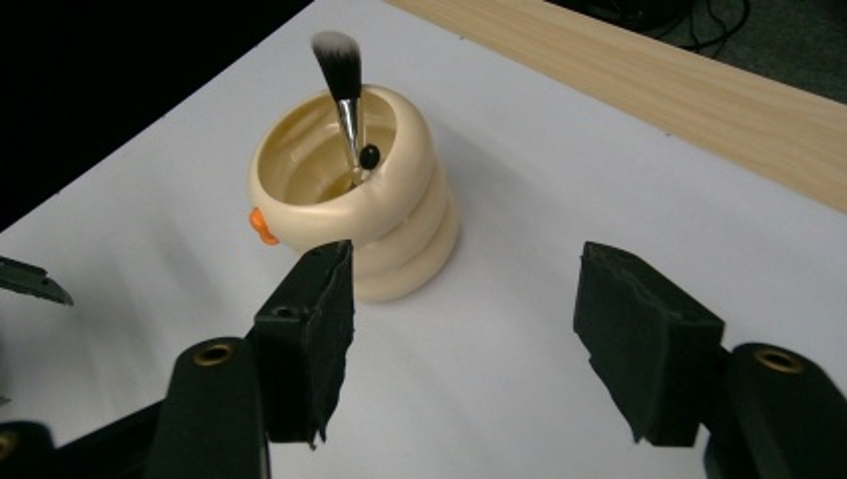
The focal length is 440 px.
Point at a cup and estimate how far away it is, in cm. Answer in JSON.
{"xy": [396, 214], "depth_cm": 20.9}
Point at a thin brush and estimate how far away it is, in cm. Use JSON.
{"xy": [334, 44], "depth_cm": 22.0}
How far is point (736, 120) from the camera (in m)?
0.302
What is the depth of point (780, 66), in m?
1.134
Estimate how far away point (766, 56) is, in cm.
116.2
